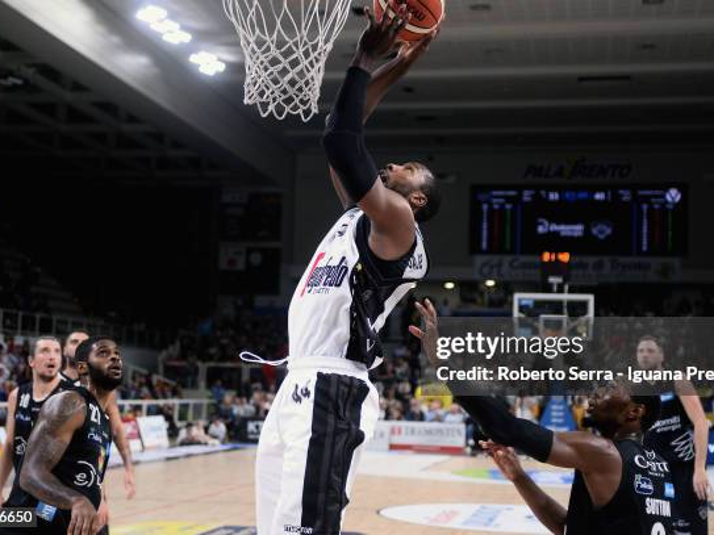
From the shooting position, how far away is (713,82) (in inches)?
940

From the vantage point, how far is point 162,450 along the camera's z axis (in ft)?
65.4

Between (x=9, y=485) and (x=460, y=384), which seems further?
(x=9, y=485)

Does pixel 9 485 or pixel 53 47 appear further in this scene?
pixel 53 47

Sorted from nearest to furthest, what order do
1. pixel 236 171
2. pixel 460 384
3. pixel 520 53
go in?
pixel 460 384, pixel 520 53, pixel 236 171

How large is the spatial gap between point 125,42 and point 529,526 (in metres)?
13.8

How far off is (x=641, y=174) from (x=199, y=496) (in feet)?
70.7

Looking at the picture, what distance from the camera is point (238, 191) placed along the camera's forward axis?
1288 inches

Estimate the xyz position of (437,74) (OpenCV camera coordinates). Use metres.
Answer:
(1.84, -4.44, 23.13)

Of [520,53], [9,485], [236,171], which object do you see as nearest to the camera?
[9,485]

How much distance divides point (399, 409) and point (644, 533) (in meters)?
19.9

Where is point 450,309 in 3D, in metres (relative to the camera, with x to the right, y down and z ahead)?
(2.95, 1.33, 31.85)

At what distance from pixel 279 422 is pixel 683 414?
382cm

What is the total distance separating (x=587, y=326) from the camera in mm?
21605

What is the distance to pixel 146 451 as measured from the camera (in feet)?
63.1

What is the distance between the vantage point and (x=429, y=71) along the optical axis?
75.7 ft

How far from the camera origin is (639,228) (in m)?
27.7

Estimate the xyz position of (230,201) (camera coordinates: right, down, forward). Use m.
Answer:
(-4.12, -2.14, 32.78)

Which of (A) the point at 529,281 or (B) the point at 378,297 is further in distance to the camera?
(A) the point at 529,281

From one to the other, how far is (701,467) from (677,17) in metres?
14.9

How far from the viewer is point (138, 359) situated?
2984cm

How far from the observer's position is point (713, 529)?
10273mm

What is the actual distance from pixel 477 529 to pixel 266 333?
70.7ft
